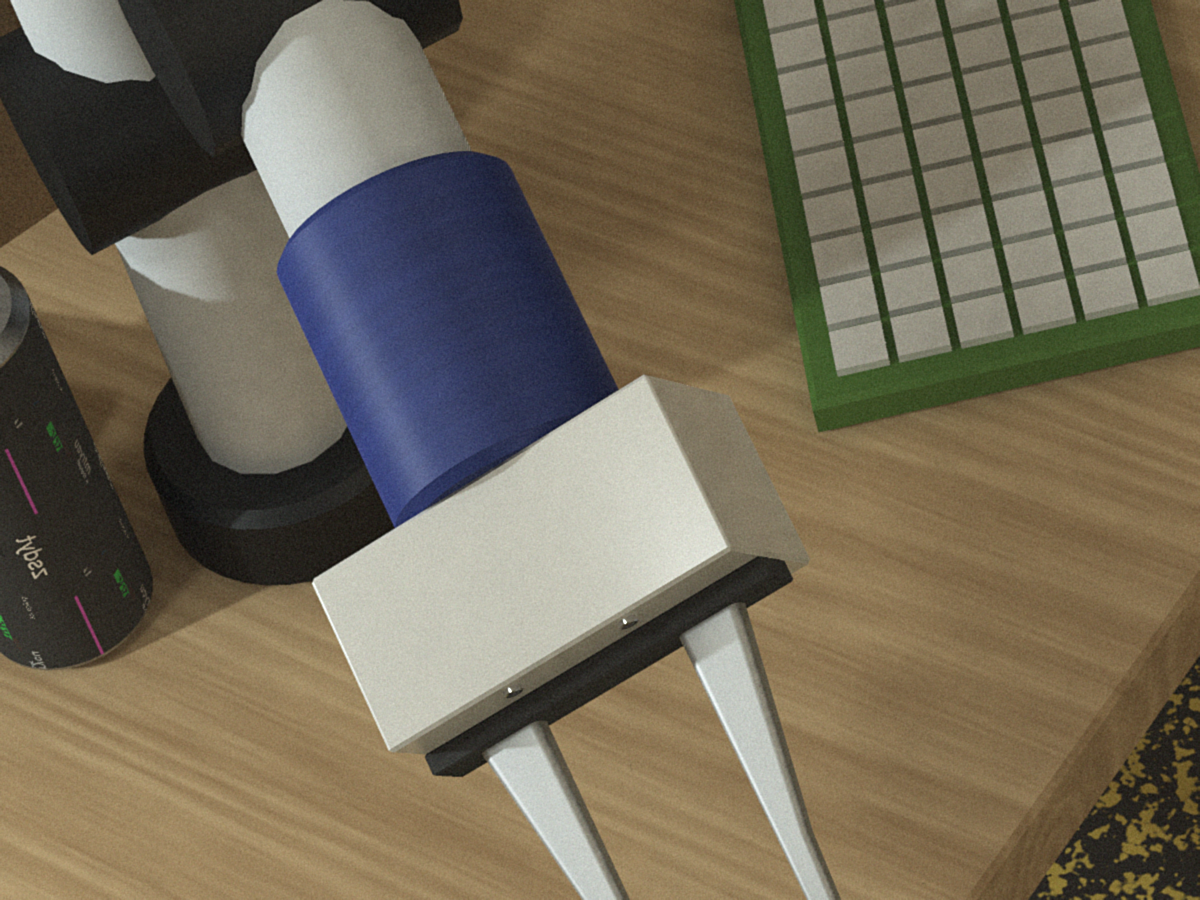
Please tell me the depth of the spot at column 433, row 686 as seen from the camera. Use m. 1.11 m
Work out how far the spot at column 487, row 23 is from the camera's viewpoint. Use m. 1.54 m
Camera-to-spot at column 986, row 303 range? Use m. 1.39 m
